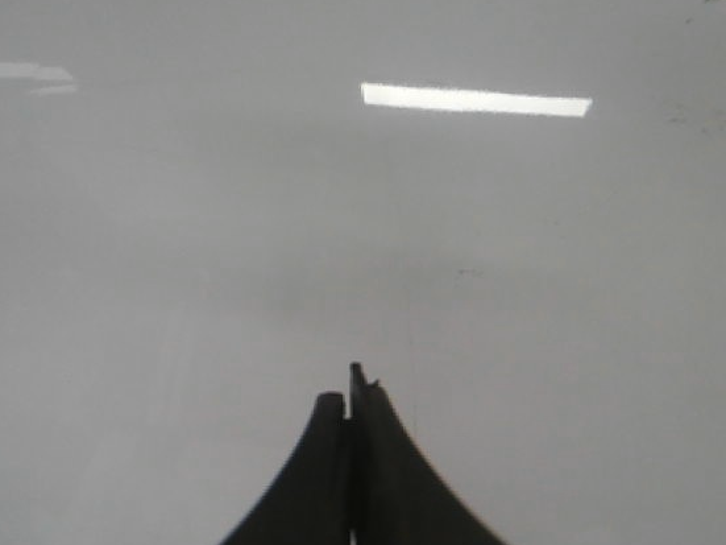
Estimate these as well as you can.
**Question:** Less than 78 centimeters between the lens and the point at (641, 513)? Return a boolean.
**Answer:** true

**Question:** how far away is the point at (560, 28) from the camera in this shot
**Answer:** approximately 31.8 centimeters

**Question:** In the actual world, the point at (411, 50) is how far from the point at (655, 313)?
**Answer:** approximately 18.5 centimeters

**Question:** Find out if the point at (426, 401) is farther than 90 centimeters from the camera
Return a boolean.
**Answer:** false

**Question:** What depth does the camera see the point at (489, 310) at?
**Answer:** approximately 35.4 centimeters

